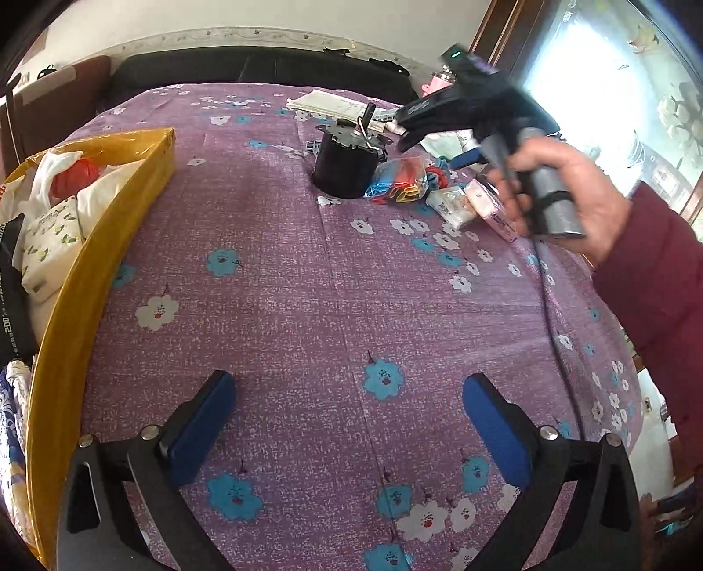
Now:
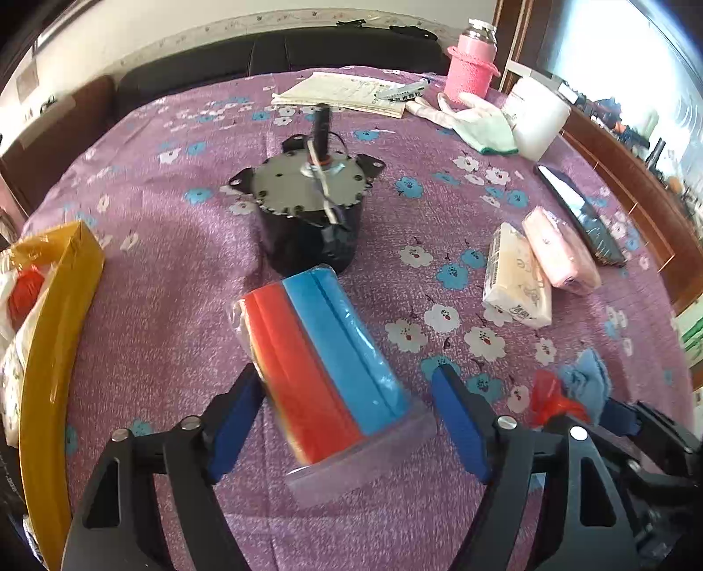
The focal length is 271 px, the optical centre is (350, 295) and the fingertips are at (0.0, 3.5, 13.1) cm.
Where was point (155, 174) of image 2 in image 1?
[208, 129]
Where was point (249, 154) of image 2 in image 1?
[285, 132]
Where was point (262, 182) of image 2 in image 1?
[332, 133]
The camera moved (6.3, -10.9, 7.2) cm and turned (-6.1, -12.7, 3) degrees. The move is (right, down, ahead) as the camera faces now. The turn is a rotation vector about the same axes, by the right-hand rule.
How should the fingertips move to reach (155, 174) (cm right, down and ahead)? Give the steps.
Match in image 1: (208, 129)
Lens distortion: too large to triangulate
Depth by eye ≈ 19.4 cm
Right of the camera ≈ -19.1 cm
Down from the camera ≈ -11.9 cm
From the fingertips = (right, down, depth) - fingertips = (-19.1, -11.9, 19.4) - (0.0, 3.5, 13.1) = (-19.1, -15.4, 6.3) cm
If I closed now, would that point be between the fingertips? no
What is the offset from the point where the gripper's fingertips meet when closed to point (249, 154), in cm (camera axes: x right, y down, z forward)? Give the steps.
Match in image 1: (285, 132)
Lens distortion: noticeable, but triangulation still works here
With the camera's turn undone = (285, 132) rotated by (6.1, 12.7, -3) degrees = (334, 98)
Disparity in x = 334 - 249 = 85 px
Pixels from centre = 334 - 350 = -16 px
Depth = (focal length × move right - pixels from centre × move ahead) / disparity = (271 × 6.3 - (-16) × 7.2) / 85 = (1707.3 - (-115.2)) / 85 = 1822.5 / 85 = 21.4 cm
Right of the camera ≈ -9.4 cm
Down from the camera ≈ -13.1 cm
From the fingertips = (right, down, depth) - fingertips = (-9.4, -13.1, 21.4) - (0.0, 3.5, 13.1) = (-9.4, -16.6, 8.3) cm
If I closed now, would that point be between the fingertips? no
